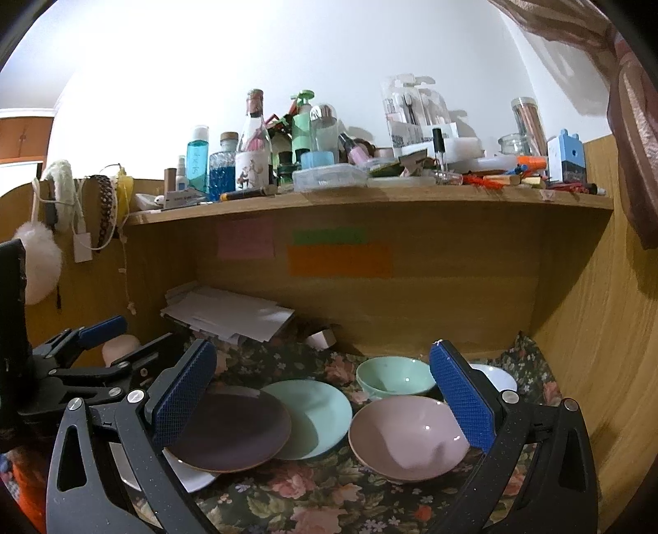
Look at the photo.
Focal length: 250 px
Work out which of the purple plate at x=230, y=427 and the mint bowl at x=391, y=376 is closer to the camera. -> The purple plate.
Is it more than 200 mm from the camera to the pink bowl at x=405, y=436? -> Yes.
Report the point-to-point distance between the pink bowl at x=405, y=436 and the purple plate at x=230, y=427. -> Best guess: 266 mm.
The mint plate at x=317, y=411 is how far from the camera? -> Roughly 380 mm from the viewpoint.
